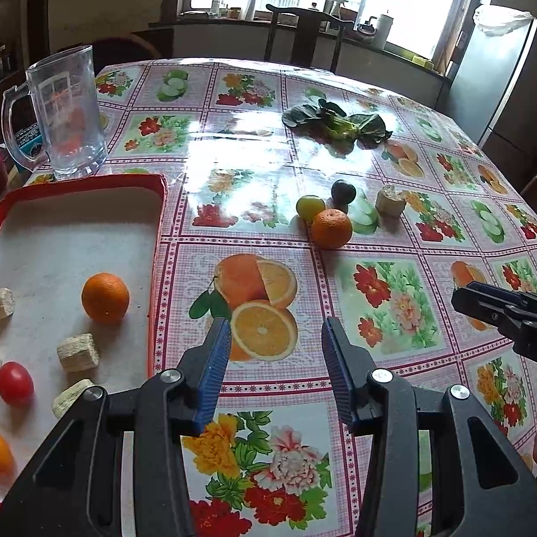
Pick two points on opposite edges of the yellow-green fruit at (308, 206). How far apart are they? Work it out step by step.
Actual span ≈ 2.6 cm
Opposite edges: (299, 216), (318, 197)
Span in the image = √((318 − 299)² + (216 − 197)²) = 27 px
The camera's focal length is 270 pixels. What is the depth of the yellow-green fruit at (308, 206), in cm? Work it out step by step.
Depth = focal length × actual span ÷ span in the image = 270 × 2.6 ÷ 27 = 26.0 cm
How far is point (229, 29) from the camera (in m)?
1.075
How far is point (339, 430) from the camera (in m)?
0.149
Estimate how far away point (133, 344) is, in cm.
16.0
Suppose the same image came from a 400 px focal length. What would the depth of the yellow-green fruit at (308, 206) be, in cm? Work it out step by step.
Depth = focal length × actual span ÷ span in the image = 400 × 2.6 ÷ 27 = 38.5 cm
